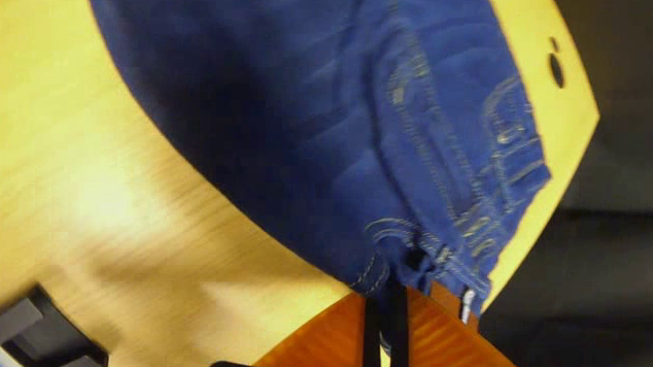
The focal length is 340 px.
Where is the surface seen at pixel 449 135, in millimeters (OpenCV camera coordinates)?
(73, -32, 184)

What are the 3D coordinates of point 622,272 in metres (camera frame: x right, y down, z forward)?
(0.518, 0.210, 0.396)

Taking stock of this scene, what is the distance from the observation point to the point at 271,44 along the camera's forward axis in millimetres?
136

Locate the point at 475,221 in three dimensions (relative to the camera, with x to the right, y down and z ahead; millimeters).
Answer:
(87, 27, 181)

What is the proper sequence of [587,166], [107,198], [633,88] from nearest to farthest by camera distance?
[107,198]
[633,88]
[587,166]

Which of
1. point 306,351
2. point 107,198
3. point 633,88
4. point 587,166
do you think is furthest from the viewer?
point 587,166

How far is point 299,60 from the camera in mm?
142

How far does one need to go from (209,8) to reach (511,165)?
245 mm

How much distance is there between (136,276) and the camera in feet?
0.420

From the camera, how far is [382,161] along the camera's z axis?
6.23 inches

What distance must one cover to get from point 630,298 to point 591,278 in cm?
9.8

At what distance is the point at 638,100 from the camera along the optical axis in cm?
33.0

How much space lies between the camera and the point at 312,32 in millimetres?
144

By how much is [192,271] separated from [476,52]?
0.251 metres

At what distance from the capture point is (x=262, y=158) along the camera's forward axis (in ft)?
0.454

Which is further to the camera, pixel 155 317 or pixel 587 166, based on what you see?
pixel 587 166

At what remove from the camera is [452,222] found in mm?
171

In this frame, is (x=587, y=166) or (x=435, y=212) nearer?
(x=435, y=212)

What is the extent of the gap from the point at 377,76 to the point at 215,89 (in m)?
0.080

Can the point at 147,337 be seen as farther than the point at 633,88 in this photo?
No

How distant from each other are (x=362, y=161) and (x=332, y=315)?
0.267 feet

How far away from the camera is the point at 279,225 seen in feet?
0.471

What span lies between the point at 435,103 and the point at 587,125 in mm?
405
